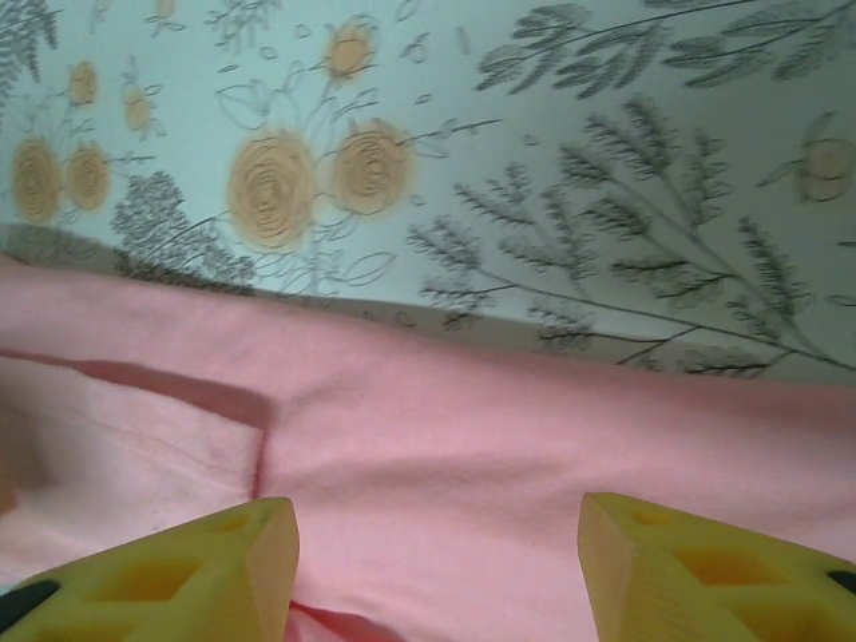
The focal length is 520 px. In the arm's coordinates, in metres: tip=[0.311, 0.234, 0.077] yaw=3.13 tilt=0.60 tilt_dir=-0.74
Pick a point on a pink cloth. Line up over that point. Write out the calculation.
Pink cloth: pixel (435, 464)
Where the gripper would land: (527, 441)
Gap right in the picture ≈ -0.027 m
Gap up in the picture ≈ -0.009 m
Picture right, in the arm's axes = (cos(yaw), sin(yaw)) = (cos(3.13), sin(3.13)) = (-1.000, 0.012)
Picture up, in the arm's axes = (-sin(yaw), cos(yaw)) = (-0.012, -1.000)
Move = gap right · picture right + gap up · picture up = -0.027 · (-1.000, 0.012) + (-0.009) · (-0.012, -1.000) = (0.027, 0.009) m
Target = tip + move = (0.311, 0.234) + (0.027, 0.009) = (0.338, 0.243) m
Distance to move = √(0.027² + 0.009²) = 0.028 m
Lined up before moving (within 0.02 m)? 0.028 ≥ 0.02, so no
